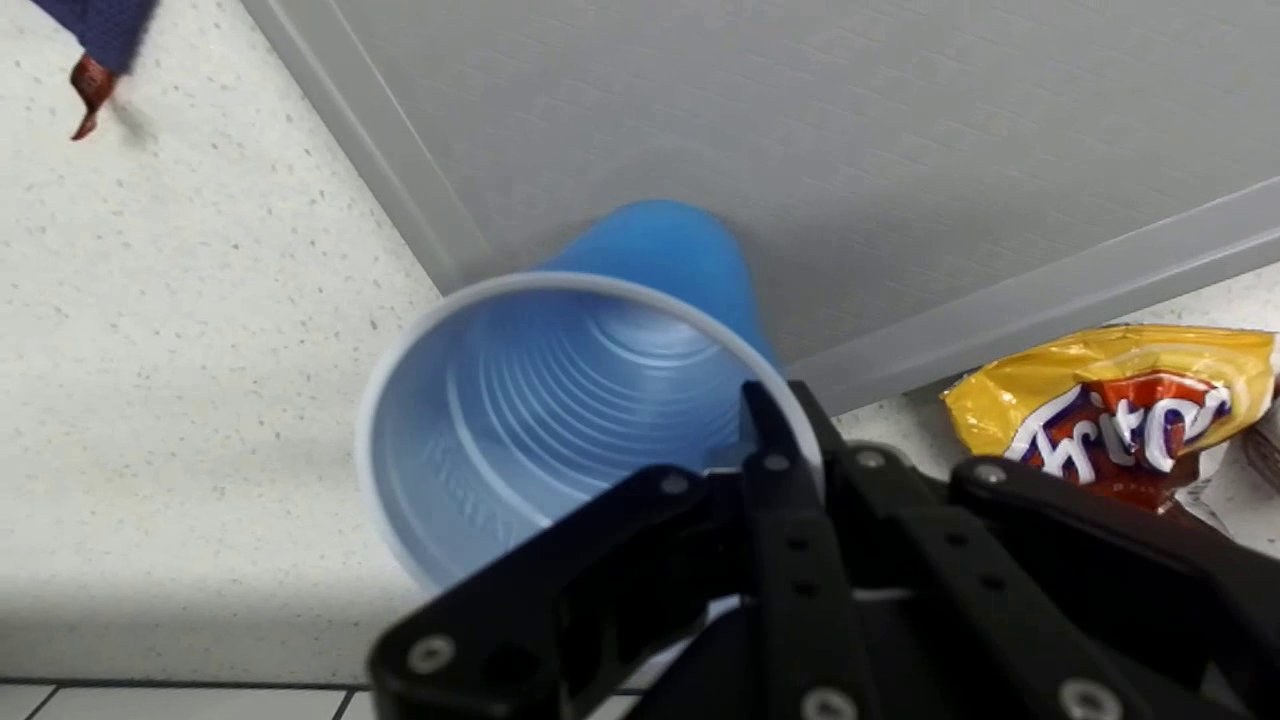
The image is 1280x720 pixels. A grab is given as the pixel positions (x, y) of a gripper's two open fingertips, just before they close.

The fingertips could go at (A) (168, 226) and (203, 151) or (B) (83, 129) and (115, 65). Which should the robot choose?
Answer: B

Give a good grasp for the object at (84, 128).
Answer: [[70, 126], [141, 64]]

